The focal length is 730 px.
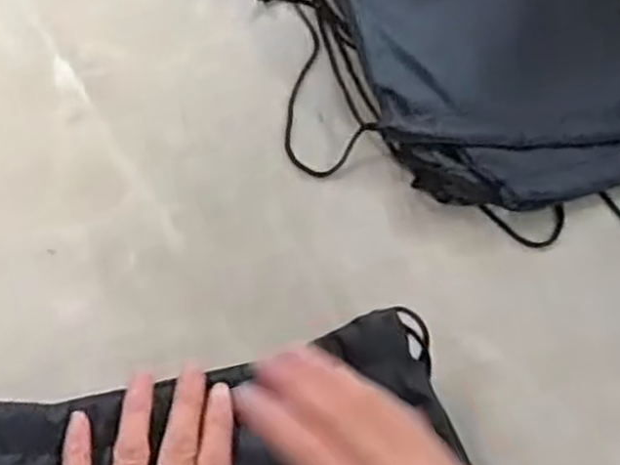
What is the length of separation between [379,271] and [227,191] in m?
0.12

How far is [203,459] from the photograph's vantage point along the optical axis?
399mm

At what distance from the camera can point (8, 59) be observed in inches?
20.96

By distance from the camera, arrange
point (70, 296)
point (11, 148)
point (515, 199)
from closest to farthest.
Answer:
point (70, 296) < point (11, 148) < point (515, 199)

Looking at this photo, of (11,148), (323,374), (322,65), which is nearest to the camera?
(323,374)

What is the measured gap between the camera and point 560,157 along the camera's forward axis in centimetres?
57.6

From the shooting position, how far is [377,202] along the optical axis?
53.8 centimetres

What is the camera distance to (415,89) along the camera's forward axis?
0.57m

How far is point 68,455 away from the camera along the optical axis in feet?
1.26

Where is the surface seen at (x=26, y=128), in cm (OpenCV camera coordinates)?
(-20.5, -7.5, 50.4)

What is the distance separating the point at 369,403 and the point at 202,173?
0.22 m

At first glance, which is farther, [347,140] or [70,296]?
[347,140]

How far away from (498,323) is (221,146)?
22.3cm

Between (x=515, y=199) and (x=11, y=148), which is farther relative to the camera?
(x=515, y=199)

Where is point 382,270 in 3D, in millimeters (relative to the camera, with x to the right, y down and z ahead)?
(46, 23, 509)

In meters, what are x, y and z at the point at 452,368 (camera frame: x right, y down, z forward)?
(0.084, 0.081, 0.477)

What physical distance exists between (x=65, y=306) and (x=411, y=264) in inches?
9.04

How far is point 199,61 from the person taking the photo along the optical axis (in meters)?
0.58

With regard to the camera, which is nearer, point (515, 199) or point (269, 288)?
point (269, 288)

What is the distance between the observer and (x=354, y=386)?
367mm

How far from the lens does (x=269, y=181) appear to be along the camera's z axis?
1.735 ft

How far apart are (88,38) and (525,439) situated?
1.386 ft

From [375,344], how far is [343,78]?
0.831 feet
